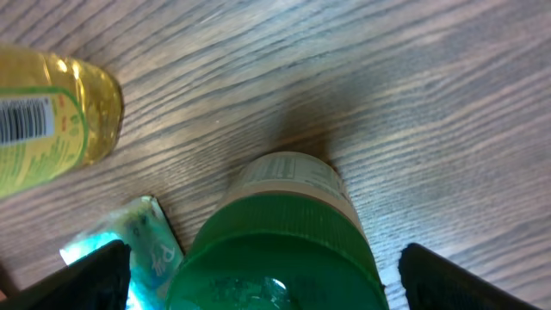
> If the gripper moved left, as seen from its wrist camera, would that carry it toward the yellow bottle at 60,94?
yes
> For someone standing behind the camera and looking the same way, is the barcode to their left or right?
left
